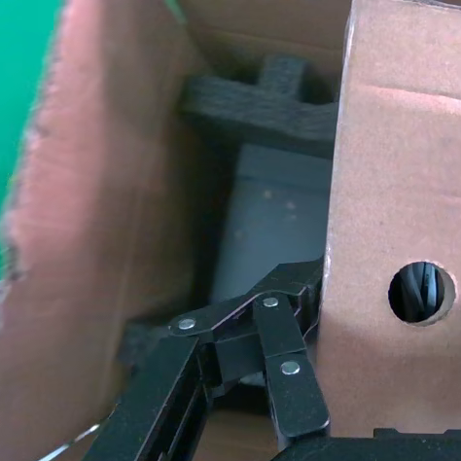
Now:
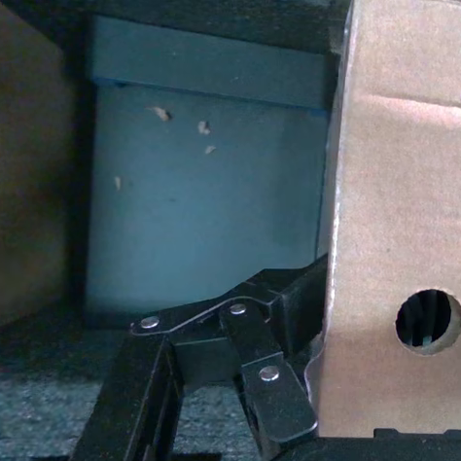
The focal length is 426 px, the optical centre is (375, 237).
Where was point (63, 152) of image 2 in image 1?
[207, 214]
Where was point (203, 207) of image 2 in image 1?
[286, 254]
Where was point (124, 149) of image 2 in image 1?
[245, 215]
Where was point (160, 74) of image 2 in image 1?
[272, 174]
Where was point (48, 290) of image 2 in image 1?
[186, 297]
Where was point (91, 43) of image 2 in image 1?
[238, 157]
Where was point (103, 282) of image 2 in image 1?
[222, 294]
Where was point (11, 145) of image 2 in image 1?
[187, 210]
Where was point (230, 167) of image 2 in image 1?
[304, 231]
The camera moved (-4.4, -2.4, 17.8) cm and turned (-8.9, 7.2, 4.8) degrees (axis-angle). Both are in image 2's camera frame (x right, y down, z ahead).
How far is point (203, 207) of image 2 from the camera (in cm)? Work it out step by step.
In image 1: (286, 254)
Lens distortion: small
Corrected for the turn = (286, 254) rotated by (8.9, -7.2, -4.8) degrees = (227, 197)
Parallax in x = 227 − 203 = 24 px
Pixels from centre = 227 − 375 = -148 px
Depth = (focal length × move right − pixels from centre × move ahead) ÷ parallax = (426 × (-4.4) − (-148) × 17.8) ÷ 24 = (-1874.4 − (-2634.4)) ÷ 24 = 760 ÷ 24 = 31.7 cm
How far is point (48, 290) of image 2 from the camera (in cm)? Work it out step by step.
In image 1: (186, 297)
Lens distortion: too large to triangulate
Estimated depth ≈ 32.9 cm
